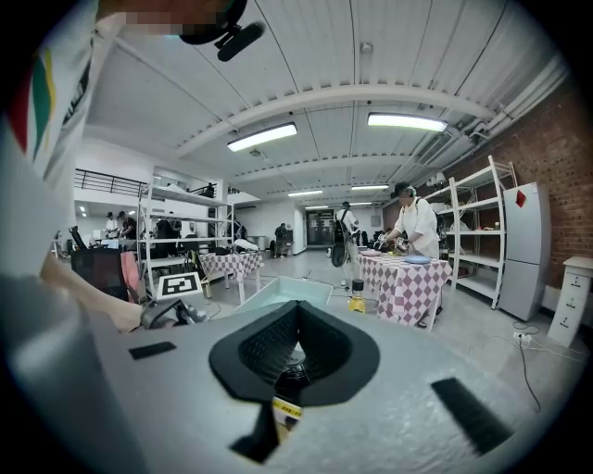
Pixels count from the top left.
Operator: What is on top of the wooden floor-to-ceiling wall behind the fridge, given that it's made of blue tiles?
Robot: The wall is brick, not blue tiles.
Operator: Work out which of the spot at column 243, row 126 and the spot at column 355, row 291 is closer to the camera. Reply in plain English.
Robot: Looking at the spot at column 243, row 126 and the spot at column 355, row 291, the camera sits closer to the spot at column 355, row 291.
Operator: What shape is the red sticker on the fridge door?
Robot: It is roughly diamond-shaped.
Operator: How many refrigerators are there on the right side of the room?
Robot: There is one refrigerator on the right side.
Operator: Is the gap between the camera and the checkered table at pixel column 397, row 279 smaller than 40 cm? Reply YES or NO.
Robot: NO
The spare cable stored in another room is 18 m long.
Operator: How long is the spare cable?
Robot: The spare cable is 18 m long.
